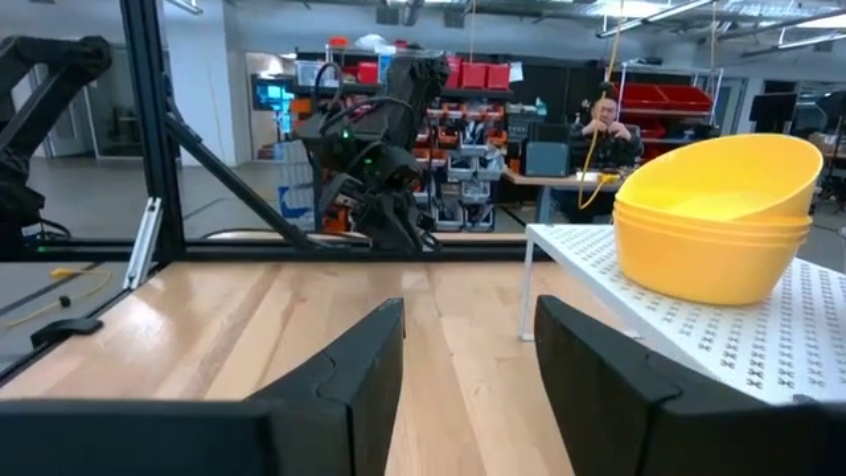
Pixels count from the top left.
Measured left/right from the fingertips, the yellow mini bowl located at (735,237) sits 17.3 cm to the right.
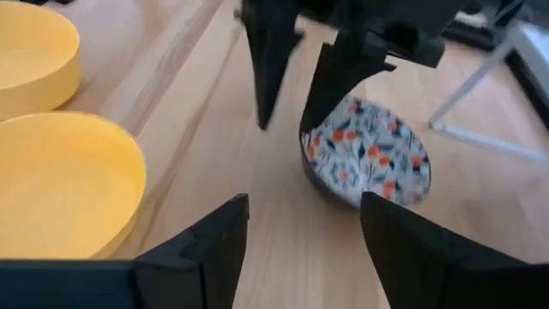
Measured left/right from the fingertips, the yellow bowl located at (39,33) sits 23.9 cm to the left.
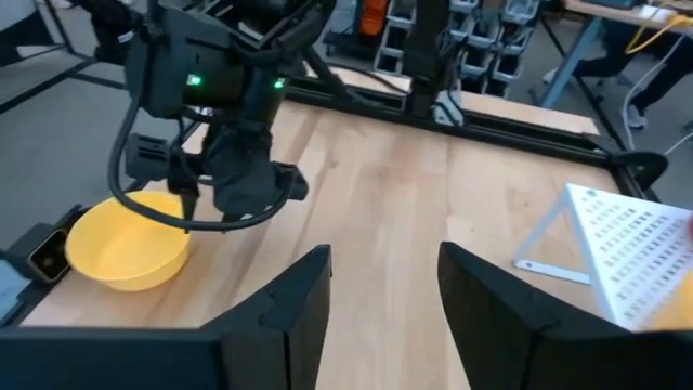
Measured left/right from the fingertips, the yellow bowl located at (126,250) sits 26.5 cm to the left.
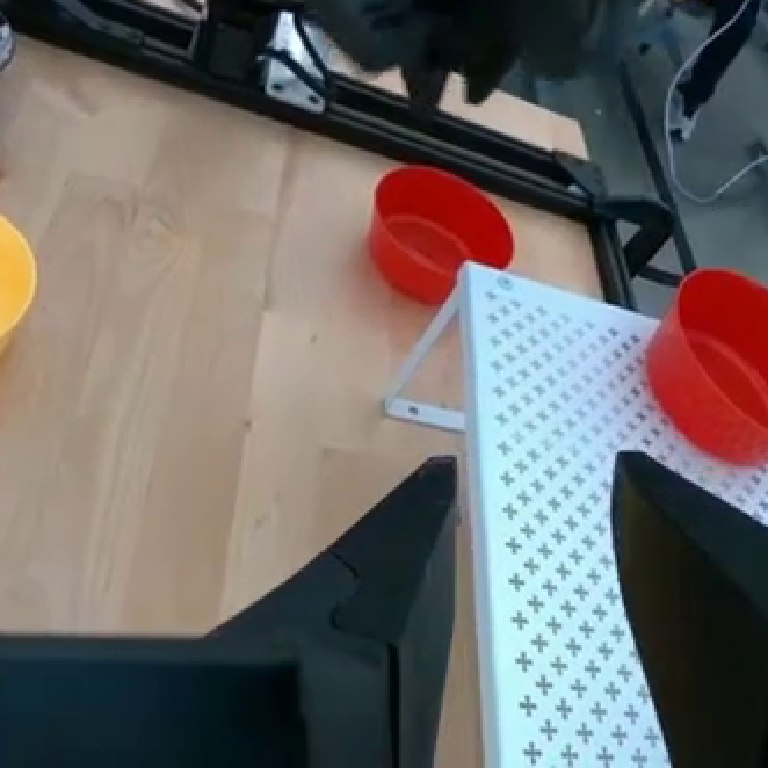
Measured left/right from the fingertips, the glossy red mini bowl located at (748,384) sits 16.7 cm to the right.
